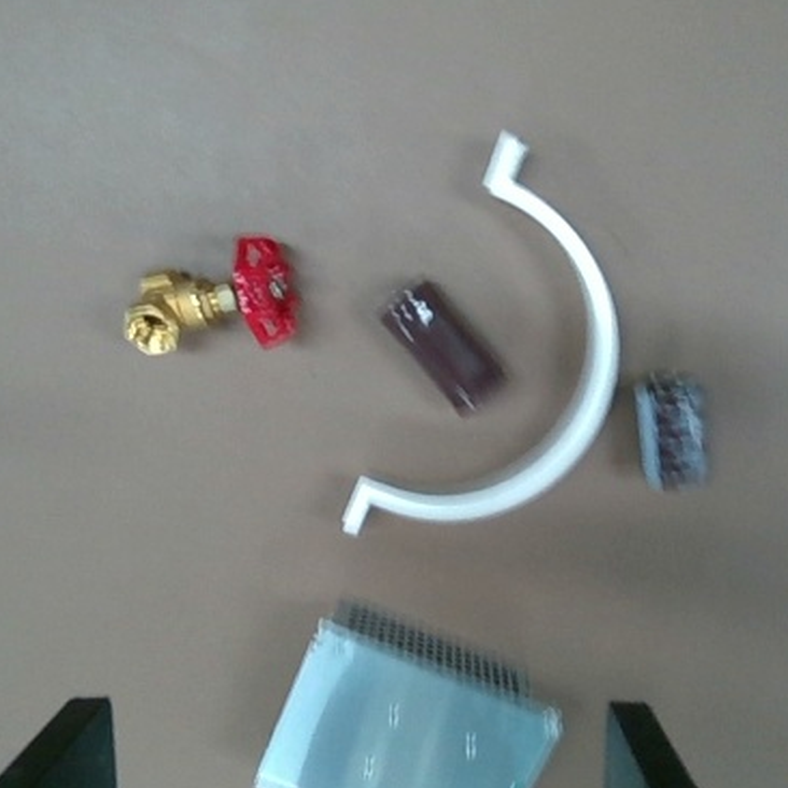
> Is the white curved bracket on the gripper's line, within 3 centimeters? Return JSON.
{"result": false}
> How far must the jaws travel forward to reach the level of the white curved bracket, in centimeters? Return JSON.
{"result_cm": 25.3}
